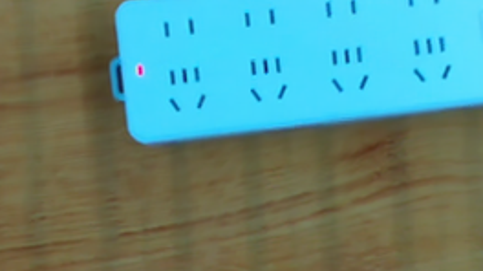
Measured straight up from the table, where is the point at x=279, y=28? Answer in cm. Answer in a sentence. Its height is 2.8 cm.
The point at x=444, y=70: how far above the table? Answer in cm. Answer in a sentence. It's 2.8 cm up.
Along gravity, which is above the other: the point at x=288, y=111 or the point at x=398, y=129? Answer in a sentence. The point at x=288, y=111 is higher.
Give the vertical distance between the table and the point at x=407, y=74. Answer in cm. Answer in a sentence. Its height is 2.8 cm.
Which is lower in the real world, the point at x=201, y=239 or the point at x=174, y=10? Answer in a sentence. The point at x=201, y=239 is lower.
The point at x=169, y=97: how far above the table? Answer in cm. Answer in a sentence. It's 2.8 cm up.
